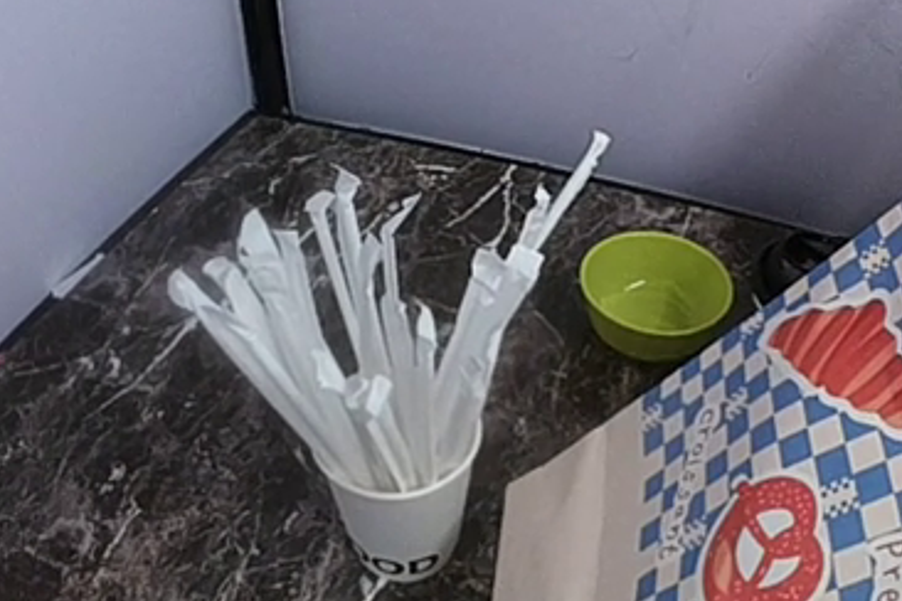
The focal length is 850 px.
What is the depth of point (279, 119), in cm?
89.3
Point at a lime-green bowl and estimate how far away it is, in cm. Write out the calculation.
Position in the image: (656, 291)
Edges: (582, 296), (733, 296)
Span in pixels = 733 − 582 = 151 px
Real span ≈ 11.3 cm
Distance from the camera = focal length × real span / span in pixels = 850 × 11.3 / 151 = 63.6 cm
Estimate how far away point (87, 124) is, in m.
0.713
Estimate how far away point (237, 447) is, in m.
0.568
